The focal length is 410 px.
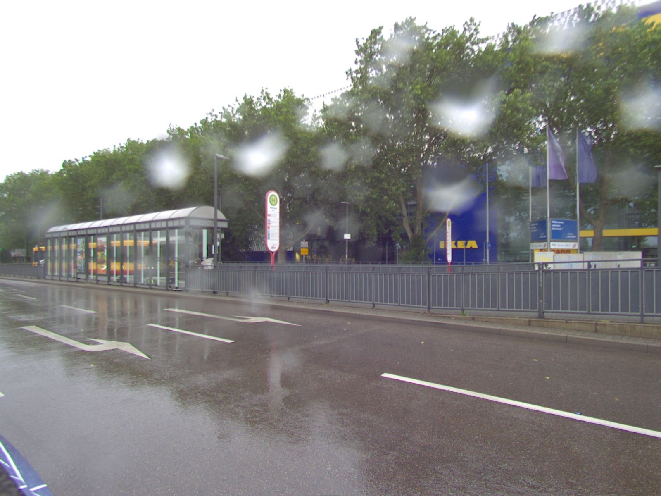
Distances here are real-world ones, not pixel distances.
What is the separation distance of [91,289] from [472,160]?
2284 cm

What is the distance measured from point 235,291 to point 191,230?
354 cm

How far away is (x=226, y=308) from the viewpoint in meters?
11.5

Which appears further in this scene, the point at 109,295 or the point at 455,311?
the point at 109,295

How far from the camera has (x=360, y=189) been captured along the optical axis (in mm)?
32112

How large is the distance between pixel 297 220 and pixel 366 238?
379 inches

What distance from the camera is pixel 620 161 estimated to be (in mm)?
29258

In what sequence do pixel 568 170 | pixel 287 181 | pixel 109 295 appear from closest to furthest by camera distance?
pixel 109 295
pixel 568 170
pixel 287 181

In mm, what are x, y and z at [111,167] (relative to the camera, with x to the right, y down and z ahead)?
(-30864, -11088, 58170)

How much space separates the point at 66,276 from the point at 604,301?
25288 millimetres

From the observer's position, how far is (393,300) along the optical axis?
29.9 ft

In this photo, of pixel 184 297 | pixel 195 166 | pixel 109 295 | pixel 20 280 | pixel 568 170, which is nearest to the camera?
pixel 184 297

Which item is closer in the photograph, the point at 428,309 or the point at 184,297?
the point at 428,309

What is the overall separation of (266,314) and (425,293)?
16.8 ft

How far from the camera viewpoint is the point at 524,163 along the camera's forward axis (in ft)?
94.0

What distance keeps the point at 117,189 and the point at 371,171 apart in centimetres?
4134

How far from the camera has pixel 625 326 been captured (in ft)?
20.5

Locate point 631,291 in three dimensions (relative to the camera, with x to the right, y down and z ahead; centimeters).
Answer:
(464, 66, 635)

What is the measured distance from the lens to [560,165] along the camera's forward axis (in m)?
29.2

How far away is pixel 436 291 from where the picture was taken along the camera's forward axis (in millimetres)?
8446

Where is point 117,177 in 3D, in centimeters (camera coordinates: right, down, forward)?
(-2902, -923, 5613)

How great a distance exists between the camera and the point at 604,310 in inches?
258
